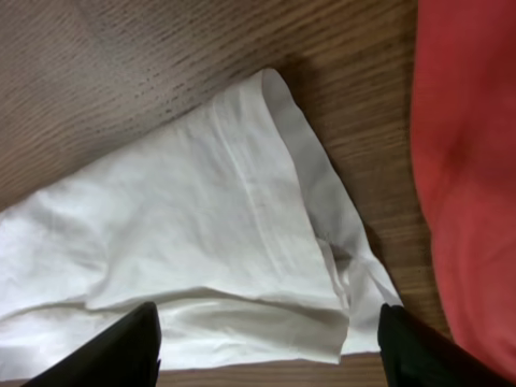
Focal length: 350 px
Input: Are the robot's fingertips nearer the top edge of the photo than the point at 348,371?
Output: Yes.
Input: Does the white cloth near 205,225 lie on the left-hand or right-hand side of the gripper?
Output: I'm going with left.
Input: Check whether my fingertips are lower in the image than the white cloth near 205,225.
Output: Yes.
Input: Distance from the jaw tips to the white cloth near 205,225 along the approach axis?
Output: Around 7.3 cm to go.
